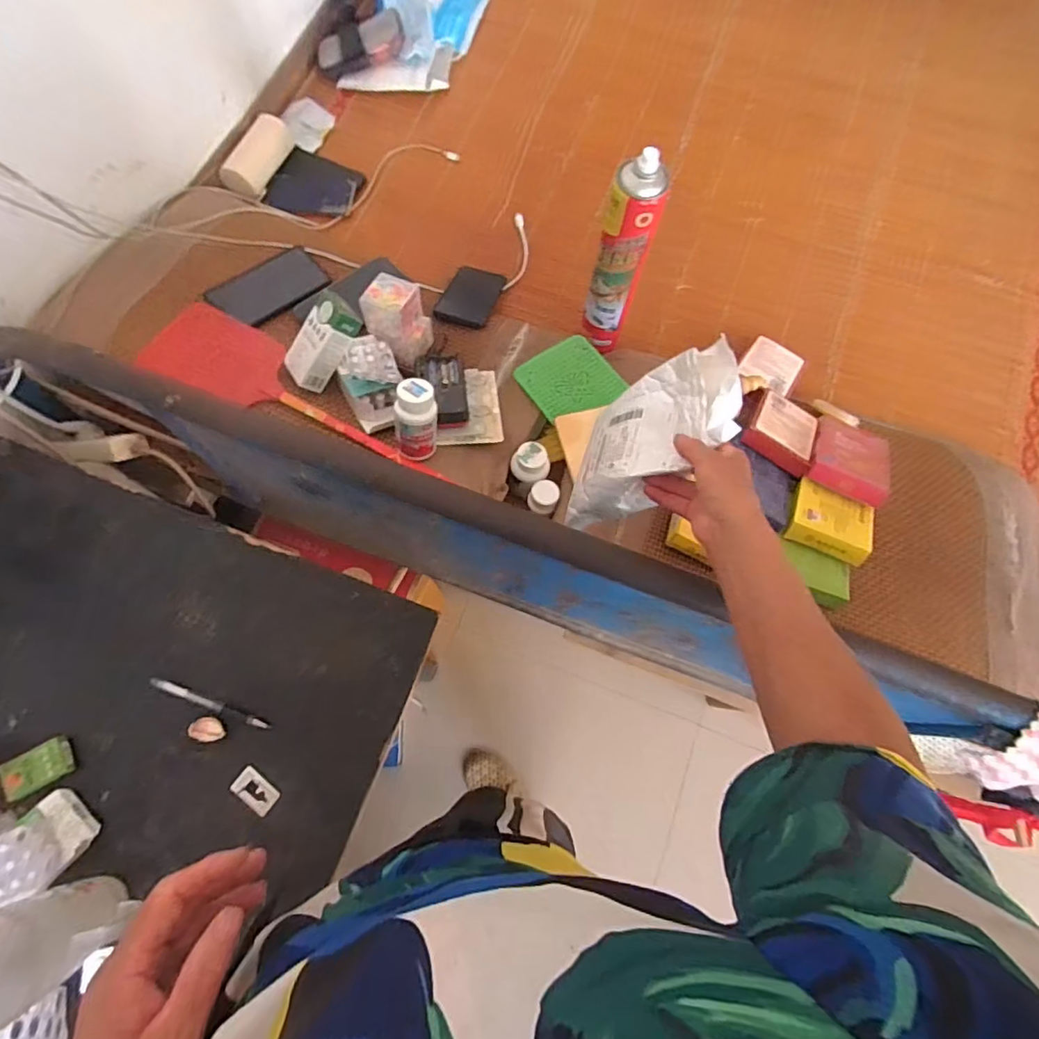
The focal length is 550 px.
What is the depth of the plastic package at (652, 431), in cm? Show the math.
Edge pixels: (564, 522), (738, 368)
Real span across the line of sight ~ 23.6 cm
Apparent span = sqrt((738 - 564)**2 + (522 - 368)**2) = 232 px
Depth = focal length * real span / apparent span = 550 * 23.6 / 232 = 55.9 cm
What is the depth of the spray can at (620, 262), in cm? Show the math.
Edge pixels: (652, 146), (593, 346)
Real span across the line of sight ~ 28.1 cm
Apparent span = sqrt((652 - 593)**2 + (346 - 146)**2) = 209 px
Depth = focal length * real span / apparent span = 550 * 28.1 / 209 = 73.9 cm
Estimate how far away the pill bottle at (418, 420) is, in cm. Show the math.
Edge pixels: (415, 377), (415, 461)
Real span across the line of sight ~ 10.0 cm
Apparent span = 461 - 377 = 84 px
Depth = focal length * real span / apparent span = 550 * 10.0 / 84 = 65.5 cm
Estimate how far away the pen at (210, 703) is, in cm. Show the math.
Edge pixels: (149, 681), (270, 728)
Real span across the line of sight ~ 13.4 cm
Apparent span = sqrt((270 - 149)**2 + (728 - 681)**2) = 130 px
Depth = focal length * real span / apparent span = 550 * 13.4 / 130 = 56.7 cm
